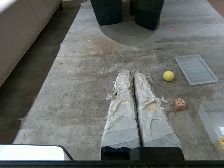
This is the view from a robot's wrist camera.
estimated width of the loose tennis ball @ (168,75): 6.9 cm
width of the beige-pink die @ (179,104): 5.9 cm
the loose tennis ball @ (168,75) depth estimate: 92.9 cm
the ribbed translucent lid @ (196,69) depth: 101.8 cm
